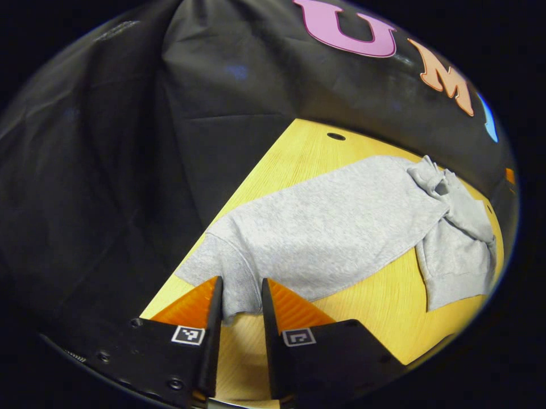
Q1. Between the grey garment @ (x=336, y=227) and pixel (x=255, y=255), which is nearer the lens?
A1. Pixel (x=255, y=255), by the look of it.

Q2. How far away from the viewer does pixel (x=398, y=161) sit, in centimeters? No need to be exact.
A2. Approximately 33 cm.

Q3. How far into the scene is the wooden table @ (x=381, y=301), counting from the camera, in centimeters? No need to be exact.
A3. Roughly 13 cm from the viewpoint.

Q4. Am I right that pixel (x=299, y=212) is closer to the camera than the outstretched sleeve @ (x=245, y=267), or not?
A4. No.

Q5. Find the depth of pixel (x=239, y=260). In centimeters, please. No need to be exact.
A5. It's 14 cm away.

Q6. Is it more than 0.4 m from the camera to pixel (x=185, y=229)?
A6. Yes.

